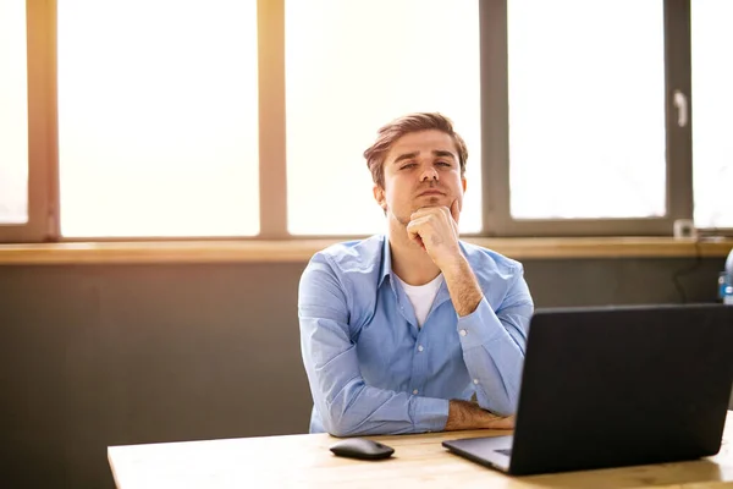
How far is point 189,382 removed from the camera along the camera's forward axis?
280 cm

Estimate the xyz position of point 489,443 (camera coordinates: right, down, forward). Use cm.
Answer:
(20, 33, 141)

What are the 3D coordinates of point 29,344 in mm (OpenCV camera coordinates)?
(-1061, 314, 2674)

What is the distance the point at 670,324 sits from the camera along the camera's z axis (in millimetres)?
1184

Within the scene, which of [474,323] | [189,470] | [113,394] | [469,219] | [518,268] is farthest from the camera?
[469,219]

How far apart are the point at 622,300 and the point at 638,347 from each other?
213 centimetres

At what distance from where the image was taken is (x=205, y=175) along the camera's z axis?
2910 millimetres

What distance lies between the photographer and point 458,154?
7.34 feet

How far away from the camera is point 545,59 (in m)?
3.31

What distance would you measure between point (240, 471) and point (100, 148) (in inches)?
72.0

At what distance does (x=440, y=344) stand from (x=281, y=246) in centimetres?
96

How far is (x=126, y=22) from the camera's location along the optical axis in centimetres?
285

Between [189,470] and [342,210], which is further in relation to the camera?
[342,210]

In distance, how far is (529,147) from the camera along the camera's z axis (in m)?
3.29

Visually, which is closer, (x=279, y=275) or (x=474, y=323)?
(x=474, y=323)

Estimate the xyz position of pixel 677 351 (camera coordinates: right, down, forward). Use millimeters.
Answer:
(439, 151, 1199)

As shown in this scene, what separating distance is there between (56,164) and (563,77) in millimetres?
1914

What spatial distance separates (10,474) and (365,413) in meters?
1.54

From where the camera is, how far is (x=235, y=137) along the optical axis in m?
2.94

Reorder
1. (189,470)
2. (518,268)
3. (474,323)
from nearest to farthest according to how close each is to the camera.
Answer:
1. (189,470)
2. (474,323)
3. (518,268)

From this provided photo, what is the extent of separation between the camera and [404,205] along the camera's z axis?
212 cm

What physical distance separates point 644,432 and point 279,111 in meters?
1.99

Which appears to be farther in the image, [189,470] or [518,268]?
[518,268]
